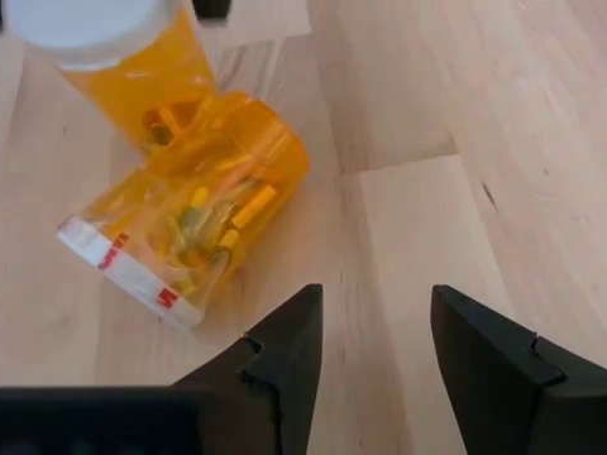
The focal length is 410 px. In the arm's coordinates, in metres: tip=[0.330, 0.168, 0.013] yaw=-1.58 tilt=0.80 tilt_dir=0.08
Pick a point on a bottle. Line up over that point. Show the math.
Bottle: at (123, 46)
Going straight down, the gripper lands at: (382, 318)
Offset right in the image ≈ -0.063 m
Offset up in the image ≈ 0.055 m
Image right, in the arm's axes = (cos(yaw), sin(yaw)) = (cos(-1.58), sin(-1.58)) = (-0.009, -1.000)
Image up, in the arm's axes = (-sin(yaw), cos(yaw)) = (1.000, -0.009)
Move = offset right * image right + offset up * image up = -0.063 * (-0.009, -1.000) + 0.055 * (1.000, -0.009) = (0.056, 0.063) m
Target = tip + move = (0.330, 0.168) + (0.056, 0.063) = (0.386, 0.231) m
Length of the move = sqrt(0.056^2 + 0.063^2) = 0.084 m
Already lined up (within 0.02 m)? 0.084 >= 0.02, so no
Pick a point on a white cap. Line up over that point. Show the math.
White cap: at (89, 32)
Going straight down, the gripper lands at: (382, 318)
Offset right in the image ≈ -0.069 m
Offset up in the image ≈ 0.056 m
Image right, in the arm's axes = (cos(yaw), sin(yaw)) = (cos(-1.58), sin(-1.58)) = (-0.009, -1.000)
Image up, in the arm's axes = (-sin(yaw), cos(yaw)) = (1.000, -0.009)
Move = offset right * image right + offset up * image up = -0.069 * (-0.009, -1.000) + 0.056 * (1.000, -0.009) = (0.057, 0.068) m
Target = tip + move = (0.330, 0.168) + (0.057, 0.068) = (0.387, 0.236) m
Length of the move = sqrt(0.057^2 + 0.068^2) = 0.089 m
Already lined up (within 0.02 m)? 0.089 >= 0.02, so no
